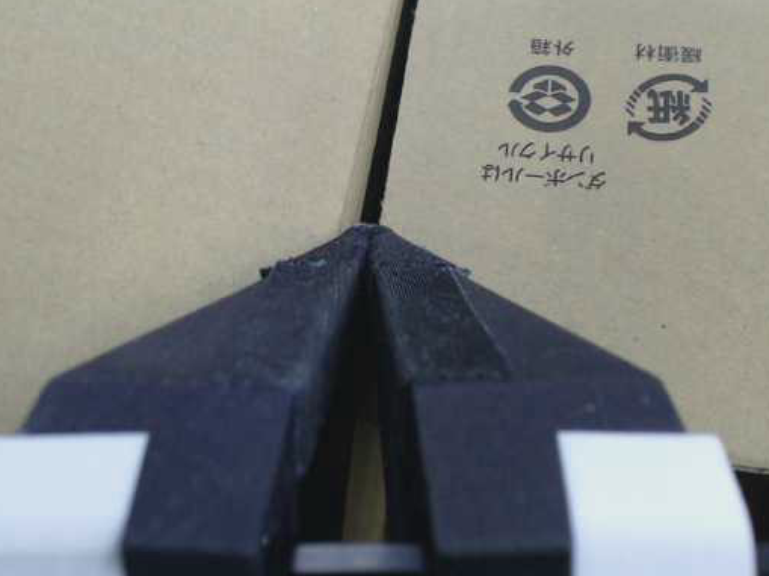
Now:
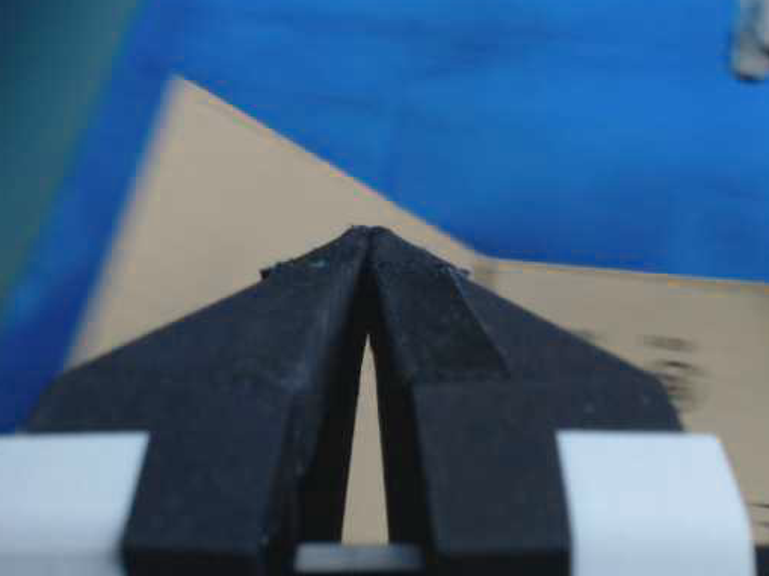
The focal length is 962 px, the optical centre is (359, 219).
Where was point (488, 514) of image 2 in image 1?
on the gripper
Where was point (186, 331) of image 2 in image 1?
on the gripper
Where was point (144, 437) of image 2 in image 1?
on the gripper
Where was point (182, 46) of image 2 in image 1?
out of view
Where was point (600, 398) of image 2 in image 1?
on the gripper
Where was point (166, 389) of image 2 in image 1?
on the gripper
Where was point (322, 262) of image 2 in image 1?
on the gripper
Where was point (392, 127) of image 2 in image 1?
out of view
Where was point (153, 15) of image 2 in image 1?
out of view
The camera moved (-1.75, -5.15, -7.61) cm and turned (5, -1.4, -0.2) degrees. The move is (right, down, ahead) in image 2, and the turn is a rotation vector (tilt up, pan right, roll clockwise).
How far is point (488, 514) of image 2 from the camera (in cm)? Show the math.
Match in image 1: it moves with the camera, so can't triangulate
Estimated depth ≈ 6.5 cm
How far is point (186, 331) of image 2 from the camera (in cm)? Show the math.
Match in image 1: it moves with the camera, so can't triangulate
Estimated depth ≈ 9.3 cm
